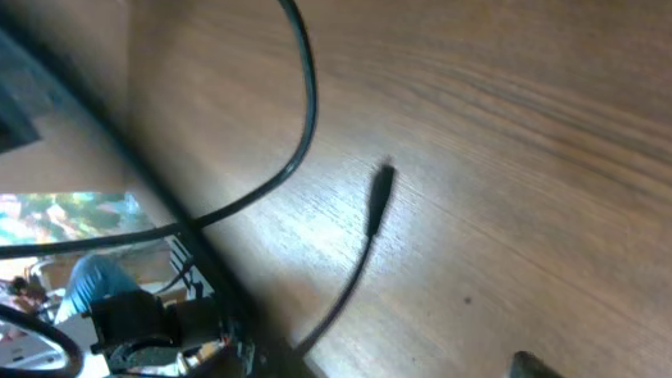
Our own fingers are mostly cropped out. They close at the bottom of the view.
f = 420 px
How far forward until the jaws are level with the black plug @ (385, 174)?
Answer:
272 mm.
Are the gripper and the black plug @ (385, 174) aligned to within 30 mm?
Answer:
Nope.
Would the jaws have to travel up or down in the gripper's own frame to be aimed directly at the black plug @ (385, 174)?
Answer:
Down.
